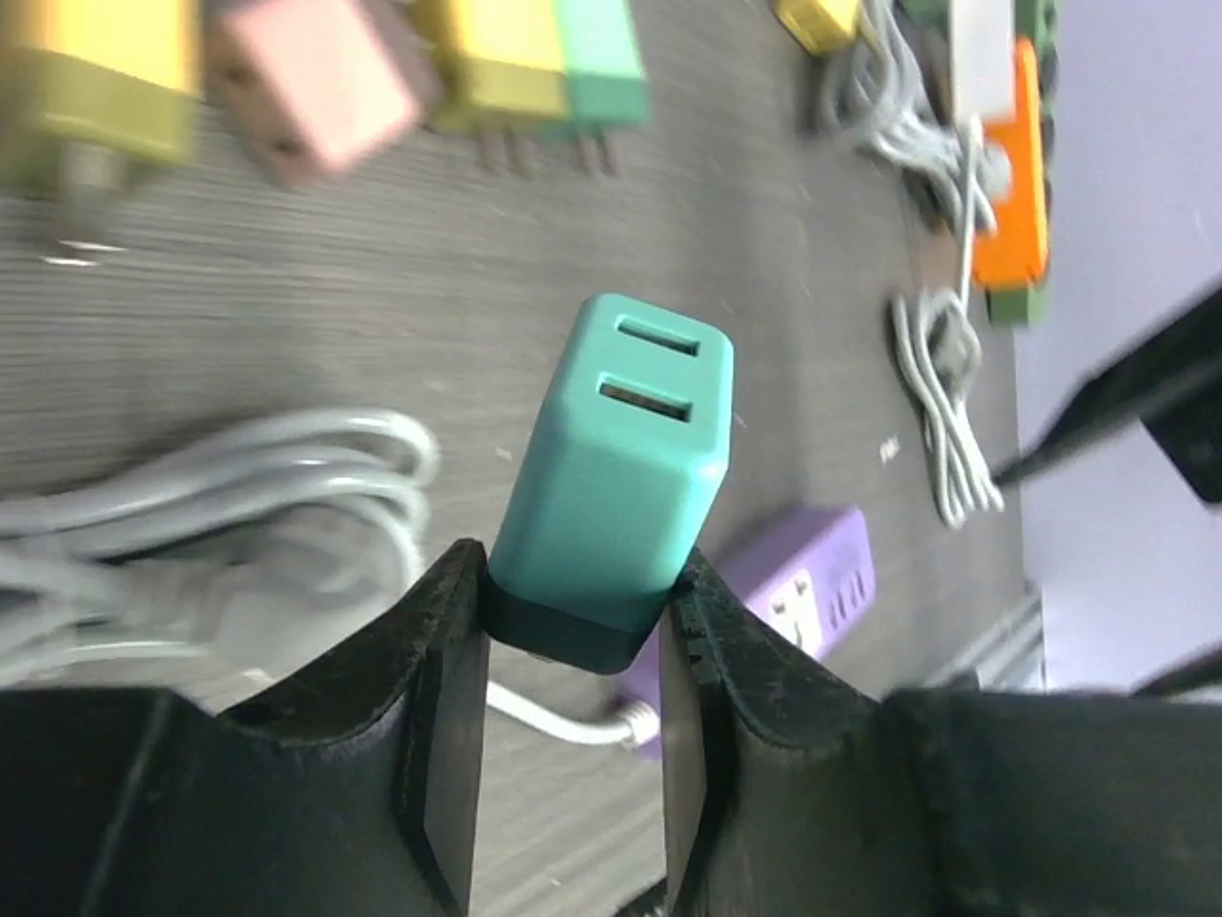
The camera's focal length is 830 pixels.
(1) How far is the yellow plug at (88, 62) located from the teal USB plug at (623, 469)?
A: 0.120 m B: 0.084 m
Solution: A
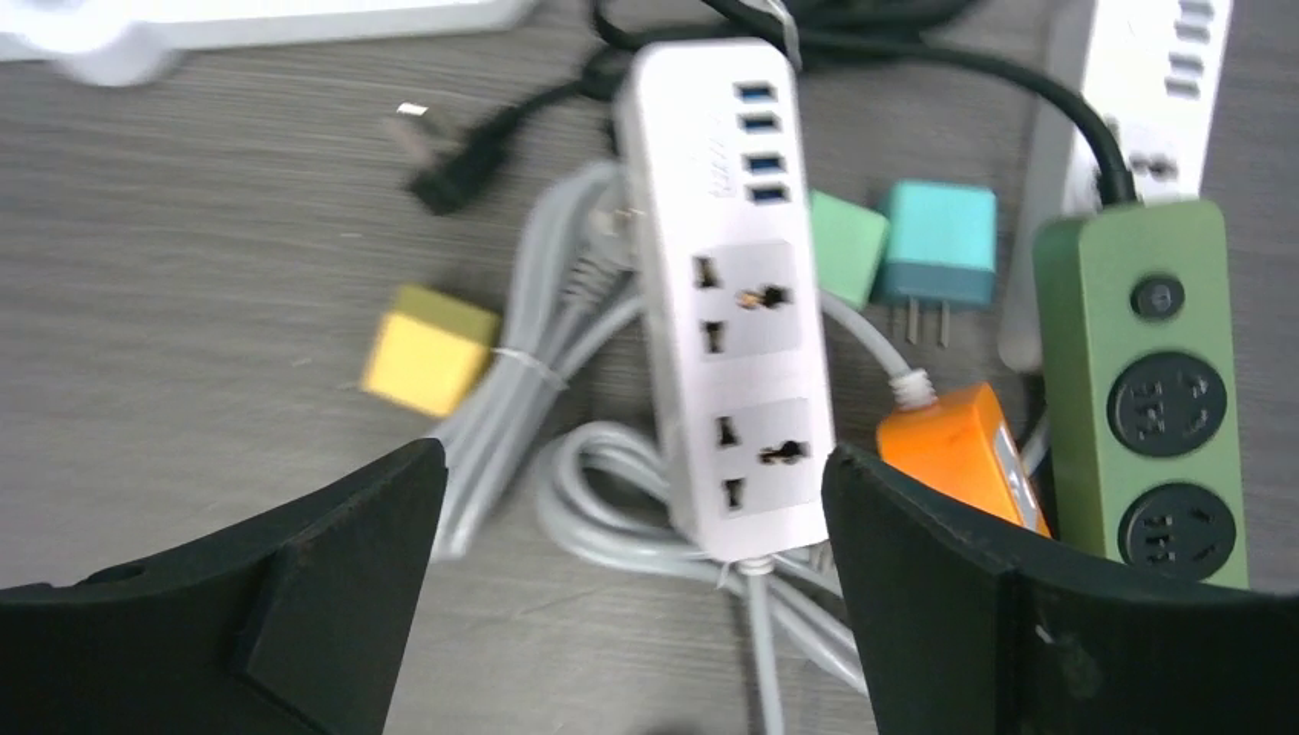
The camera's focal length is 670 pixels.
(2) How far is the yellow plug at (431, 356) located from the teal USB plug at (939, 248)?
A: 0.195 m B: 0.095 m
Solution: A
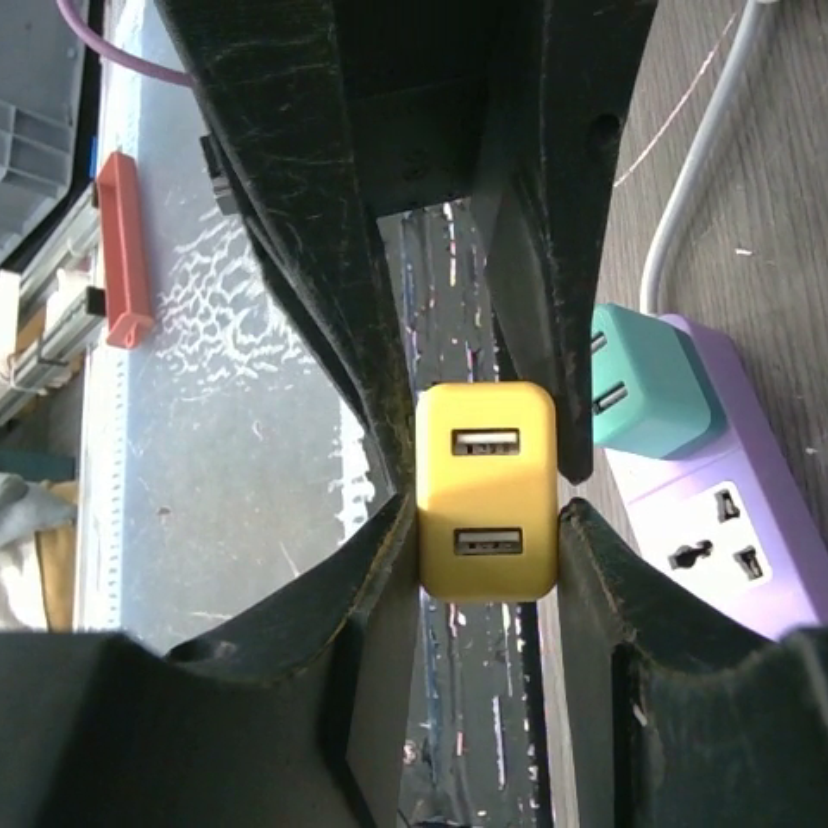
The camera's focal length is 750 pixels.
(3) How far is the yellow plug at (482, 421) located from the purple power strip at (716, 508)?
A: 0.072 m B: 0.040 m C: 0.022 m D: 0.130 m
Solution: D
